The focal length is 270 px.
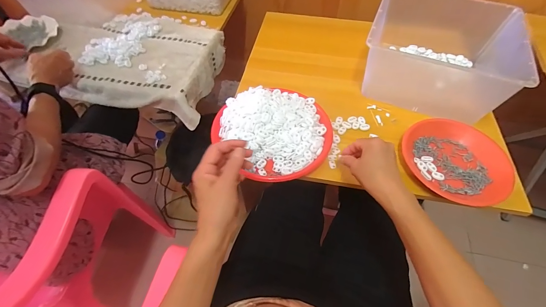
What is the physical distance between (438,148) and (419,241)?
28.4 centimetres

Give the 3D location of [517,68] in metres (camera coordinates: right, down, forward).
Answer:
(0.486, -0.168, 0.527)

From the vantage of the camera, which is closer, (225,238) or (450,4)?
(225,238)

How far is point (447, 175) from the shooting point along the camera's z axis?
0.506 metres

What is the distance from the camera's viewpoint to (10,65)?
0.650 metres

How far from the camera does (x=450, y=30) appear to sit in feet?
2.345

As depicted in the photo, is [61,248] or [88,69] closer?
[61,248]

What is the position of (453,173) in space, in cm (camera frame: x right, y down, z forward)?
(34.4, 3.9, 50.7)

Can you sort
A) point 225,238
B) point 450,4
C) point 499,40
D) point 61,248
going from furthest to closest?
point 450,4 > point 499,40 > point 61,248 > point 225,238

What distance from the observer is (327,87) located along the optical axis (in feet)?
2.103

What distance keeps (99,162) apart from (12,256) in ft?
0.773

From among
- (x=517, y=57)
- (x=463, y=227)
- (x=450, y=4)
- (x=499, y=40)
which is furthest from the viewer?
(x=463, y=227)

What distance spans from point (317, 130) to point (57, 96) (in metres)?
0.545

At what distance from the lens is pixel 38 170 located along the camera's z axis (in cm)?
43.3

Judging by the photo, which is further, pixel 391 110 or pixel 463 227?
pixel 463 227

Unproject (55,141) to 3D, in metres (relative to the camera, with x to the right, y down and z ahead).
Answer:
(-0.409, -0.022, 0.498)

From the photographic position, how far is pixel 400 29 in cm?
79.1

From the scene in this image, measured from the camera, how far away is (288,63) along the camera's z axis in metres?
0.675

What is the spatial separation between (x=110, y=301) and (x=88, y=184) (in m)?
0.640

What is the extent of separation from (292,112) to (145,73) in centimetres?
38.9

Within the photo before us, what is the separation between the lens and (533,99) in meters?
0.883

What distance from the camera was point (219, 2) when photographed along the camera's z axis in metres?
0.794

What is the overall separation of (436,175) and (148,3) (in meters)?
0.925
